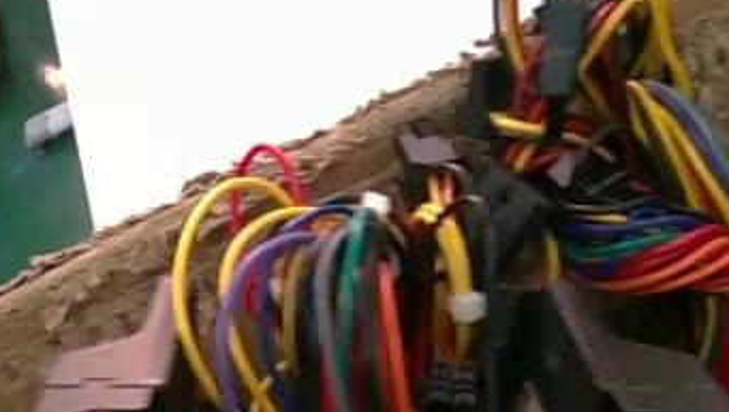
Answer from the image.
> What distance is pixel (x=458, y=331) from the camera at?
16.3 centimetres from the camera.
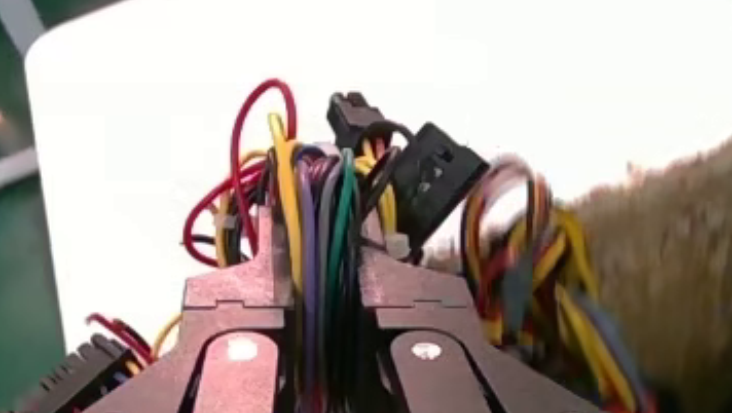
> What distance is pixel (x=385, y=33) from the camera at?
81.1 centimetres from the camera.
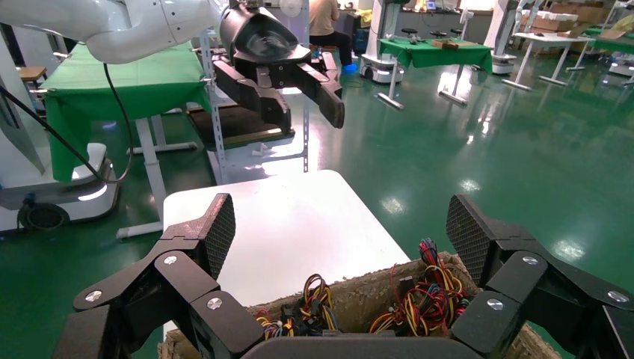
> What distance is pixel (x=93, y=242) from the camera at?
177.4 centimetres from the camera.
